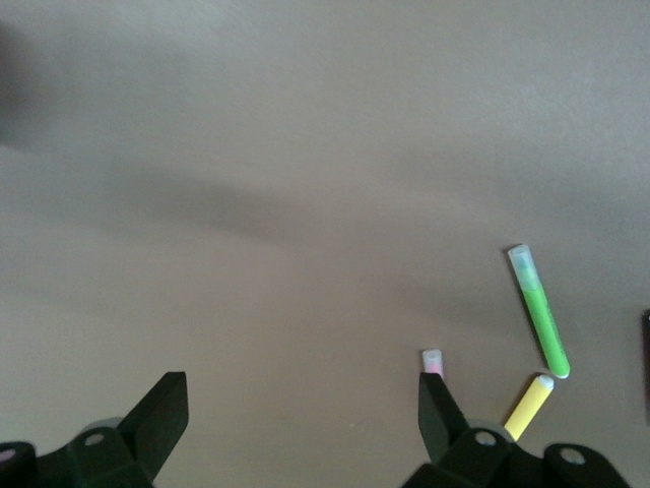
[request] to get to the green marker located at (520, 254), which way does the gripper go and how far on each axis
[a] right by 160 millimeters, then down by 45 millimeters, then forward by 146 millimeters [b] left by 160 millimeters, then down by 45 millimeters, then forward by 146 millimeters [c] right by 160 millimeters, then up by 45 millimeters, then forward by 146 millimeters [d] left by 160 millimeters, then up by 45 millimeters, then forward by 146 millimeters
[reply] c
